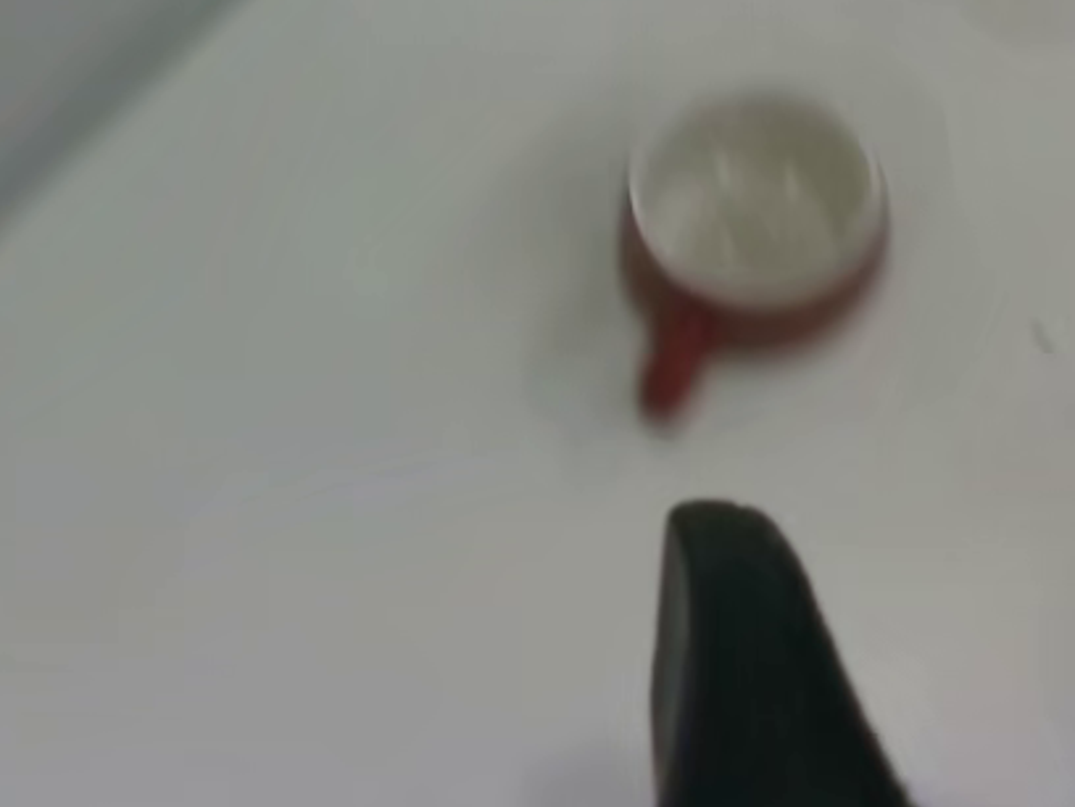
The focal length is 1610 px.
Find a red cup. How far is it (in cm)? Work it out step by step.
Pixel: (754, 220)
Opposite edges: (627, 289), (870, 156)
Span in pixels = sqrt((870 - 627)^2 + (289 - 156)^2) = 277 px
Real span ≈ 10.0 cm
Depth = focal length * real span / span in pixels = 1610 * 10.0 / 277 = 58.1 cm
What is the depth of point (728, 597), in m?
0.107
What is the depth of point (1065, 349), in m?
0.589
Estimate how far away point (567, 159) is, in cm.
65.1
